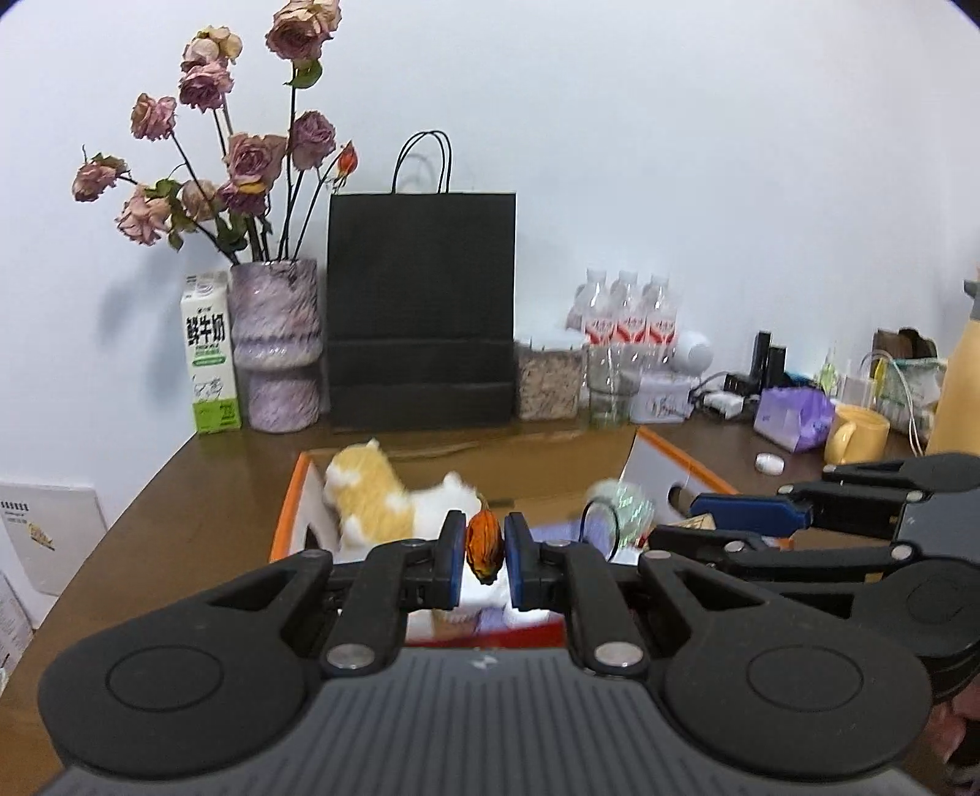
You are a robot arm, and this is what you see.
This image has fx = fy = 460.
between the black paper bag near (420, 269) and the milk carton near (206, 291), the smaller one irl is the milk carton.
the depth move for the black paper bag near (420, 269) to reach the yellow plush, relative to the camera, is closer
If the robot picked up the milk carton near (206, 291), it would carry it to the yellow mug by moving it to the right in the frame.
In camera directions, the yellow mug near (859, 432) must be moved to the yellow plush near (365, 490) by 59.4 cm left, 3.1 cm down and 13.3 cm back.
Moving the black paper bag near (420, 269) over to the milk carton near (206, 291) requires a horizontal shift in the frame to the left.
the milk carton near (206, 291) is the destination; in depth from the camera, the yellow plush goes farther
